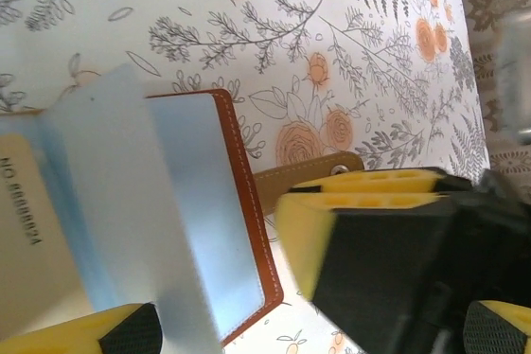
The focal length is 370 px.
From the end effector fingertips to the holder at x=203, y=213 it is 6.9 centimetres.
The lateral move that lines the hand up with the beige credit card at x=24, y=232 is 7.9 centimetres left.
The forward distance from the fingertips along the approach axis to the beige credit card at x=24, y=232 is 1.5 centimetres.
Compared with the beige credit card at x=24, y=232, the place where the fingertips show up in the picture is lower.
